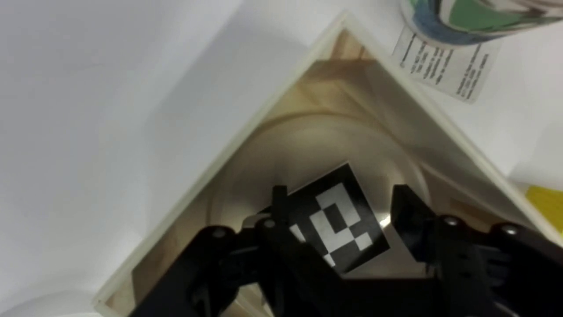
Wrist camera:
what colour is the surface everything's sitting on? white
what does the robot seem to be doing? reaching into a box, maybe to grab something
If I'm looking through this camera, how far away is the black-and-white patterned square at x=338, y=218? 17.4 centimeters
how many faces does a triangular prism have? five
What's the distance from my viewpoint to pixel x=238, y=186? 16.8 centimeters
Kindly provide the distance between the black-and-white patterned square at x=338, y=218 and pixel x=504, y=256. 7.8 centimeters
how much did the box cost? can't tell from a photo
